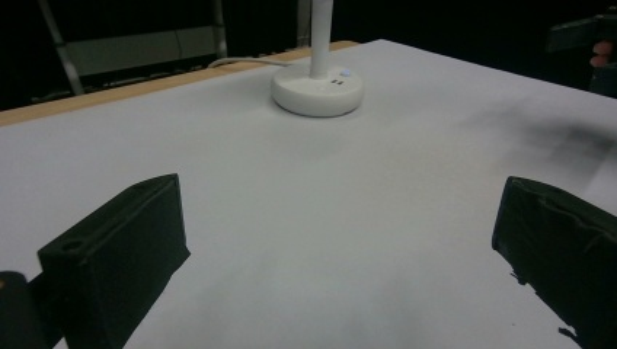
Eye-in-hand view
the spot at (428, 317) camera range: 0.177 meters
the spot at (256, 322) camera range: 0.170 meters
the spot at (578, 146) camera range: 0.348 meters
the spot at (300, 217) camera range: 0.237 meters
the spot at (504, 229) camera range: 0.088 meters
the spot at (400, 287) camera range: 0.192 meters
